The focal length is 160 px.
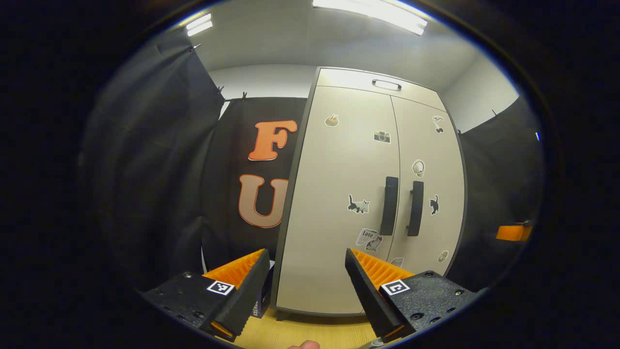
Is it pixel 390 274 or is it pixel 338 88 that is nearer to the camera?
pixel 390 274

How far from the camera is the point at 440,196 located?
301 millimetres

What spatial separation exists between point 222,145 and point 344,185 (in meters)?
0.950

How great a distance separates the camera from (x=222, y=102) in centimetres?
103.0

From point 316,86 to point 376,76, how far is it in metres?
0.220

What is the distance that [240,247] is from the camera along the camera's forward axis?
0.797 meters

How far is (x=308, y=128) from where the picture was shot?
369 millimetres

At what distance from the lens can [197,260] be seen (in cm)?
63.6

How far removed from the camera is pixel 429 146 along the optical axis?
32.8 cm

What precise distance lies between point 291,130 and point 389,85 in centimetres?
68.9

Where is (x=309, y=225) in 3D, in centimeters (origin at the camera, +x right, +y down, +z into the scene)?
(0.1, 12.1, 32.5)

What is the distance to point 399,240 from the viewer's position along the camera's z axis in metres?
0.293

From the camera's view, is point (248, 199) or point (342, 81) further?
point (248, 199)

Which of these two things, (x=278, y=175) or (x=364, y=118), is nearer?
(x=364, y=118)

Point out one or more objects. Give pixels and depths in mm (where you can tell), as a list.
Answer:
- cream cabinet [339,203]: 328 mm
- dark blue box [264,301]
- wooden table [315,332]

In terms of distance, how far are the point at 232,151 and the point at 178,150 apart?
38.6 cm

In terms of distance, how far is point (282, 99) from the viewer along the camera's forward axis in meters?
1.035

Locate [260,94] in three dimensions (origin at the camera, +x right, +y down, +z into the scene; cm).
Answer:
(-45.8, -87.6, 121.4)
